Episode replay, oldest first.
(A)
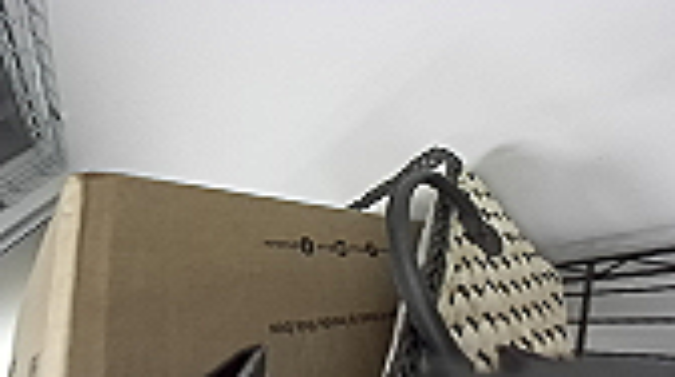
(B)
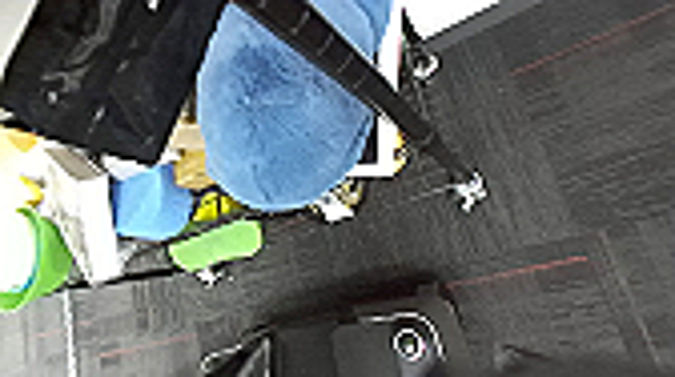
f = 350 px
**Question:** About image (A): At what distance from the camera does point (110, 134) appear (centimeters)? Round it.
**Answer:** Around 89 centimetres.

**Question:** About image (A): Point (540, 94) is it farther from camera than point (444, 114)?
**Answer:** No.

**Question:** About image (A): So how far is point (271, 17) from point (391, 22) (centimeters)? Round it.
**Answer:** Around 14 centimetres.

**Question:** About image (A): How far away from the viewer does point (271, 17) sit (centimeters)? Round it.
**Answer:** Around 37 centimetres.

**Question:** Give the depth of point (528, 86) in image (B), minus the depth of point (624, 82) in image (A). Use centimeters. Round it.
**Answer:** 65 centimetres.

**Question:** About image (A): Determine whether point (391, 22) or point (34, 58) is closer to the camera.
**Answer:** Point (391, 22).

